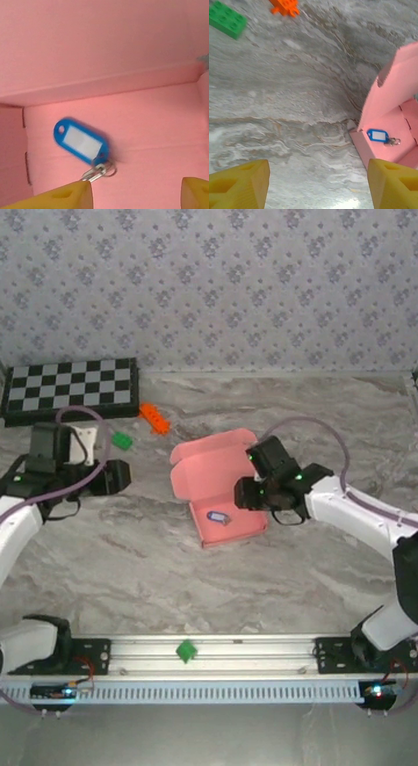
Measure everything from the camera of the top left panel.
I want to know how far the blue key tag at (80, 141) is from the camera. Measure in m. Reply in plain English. In camera coordinates, the blue key tag at (80, 141) has a depth of 0.196 m.
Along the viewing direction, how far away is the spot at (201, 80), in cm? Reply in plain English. Seen from the camera, the spot at (201, 80) lies at a depth of 15.3 cm.
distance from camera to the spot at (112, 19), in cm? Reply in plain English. From the lens, the spot at (112, 19) is about 11.8 cm away.
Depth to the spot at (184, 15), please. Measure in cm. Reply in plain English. The distance from the camera to the spot at (184, 15) is 11.0 cm.
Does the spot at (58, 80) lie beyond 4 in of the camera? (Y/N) Y
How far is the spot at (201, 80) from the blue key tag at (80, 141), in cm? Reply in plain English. Taking depth into account, the spot at (201, 80) and the blue key tag at (80, 141) are 9.7 cm apart.
